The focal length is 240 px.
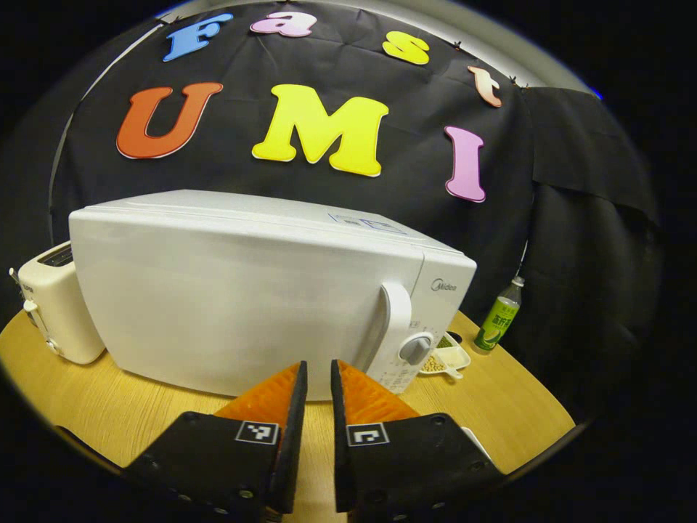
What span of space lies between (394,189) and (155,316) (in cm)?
58.9

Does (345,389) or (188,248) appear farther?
(188,248)

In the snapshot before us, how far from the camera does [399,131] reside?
0.543m

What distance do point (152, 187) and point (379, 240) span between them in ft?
1.922

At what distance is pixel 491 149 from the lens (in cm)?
60.6

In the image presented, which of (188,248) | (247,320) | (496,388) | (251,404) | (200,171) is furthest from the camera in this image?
(200,171)

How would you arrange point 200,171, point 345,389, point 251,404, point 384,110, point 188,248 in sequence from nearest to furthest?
point 251,404 → point 345,389 → point 188,248 → point 200,171 → point 384,110

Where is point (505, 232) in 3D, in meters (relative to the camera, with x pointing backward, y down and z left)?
(-0.713, -0.124, -0.586)

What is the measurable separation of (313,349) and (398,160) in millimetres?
570

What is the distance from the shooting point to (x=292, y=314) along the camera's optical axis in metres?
0.165

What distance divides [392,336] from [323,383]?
101 mm

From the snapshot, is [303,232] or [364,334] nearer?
[303,232]

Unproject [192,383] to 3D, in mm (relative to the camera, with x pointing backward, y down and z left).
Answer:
(-173, 148, 163)

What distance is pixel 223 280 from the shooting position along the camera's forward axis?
14.1cm

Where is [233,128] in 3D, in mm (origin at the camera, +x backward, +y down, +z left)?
(-433, -379, 273)

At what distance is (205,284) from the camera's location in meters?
0.138

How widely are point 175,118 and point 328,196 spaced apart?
1.629 ft

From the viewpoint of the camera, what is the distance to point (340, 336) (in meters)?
0.185

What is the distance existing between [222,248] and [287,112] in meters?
0.541

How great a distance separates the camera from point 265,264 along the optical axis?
0.145m

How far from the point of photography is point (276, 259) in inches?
5.74

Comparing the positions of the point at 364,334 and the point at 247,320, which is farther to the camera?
the point at 364,334

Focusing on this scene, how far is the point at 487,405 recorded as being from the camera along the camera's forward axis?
0.257m
